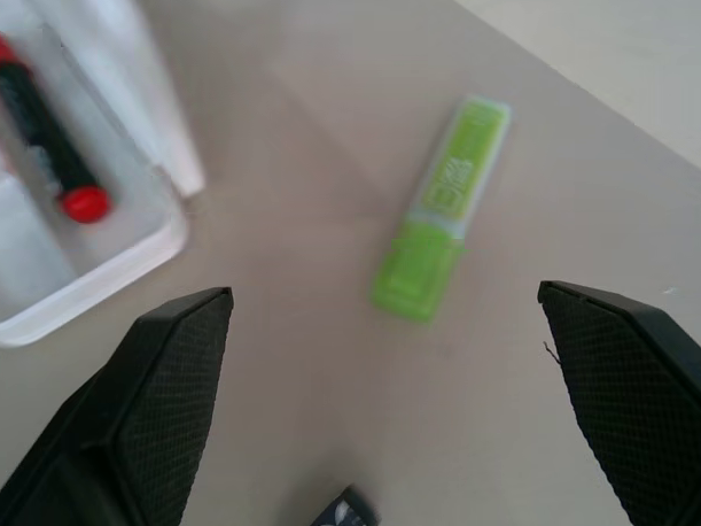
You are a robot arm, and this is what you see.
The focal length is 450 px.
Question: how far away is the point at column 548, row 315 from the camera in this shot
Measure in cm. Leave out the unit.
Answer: 10.1

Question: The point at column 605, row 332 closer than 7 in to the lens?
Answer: yes

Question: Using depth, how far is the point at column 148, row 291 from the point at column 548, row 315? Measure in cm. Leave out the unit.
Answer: 14.3

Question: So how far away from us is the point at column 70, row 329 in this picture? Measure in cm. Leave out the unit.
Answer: 17.1

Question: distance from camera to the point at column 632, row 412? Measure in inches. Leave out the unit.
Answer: 2.7

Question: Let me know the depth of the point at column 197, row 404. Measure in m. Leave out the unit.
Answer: 0.077

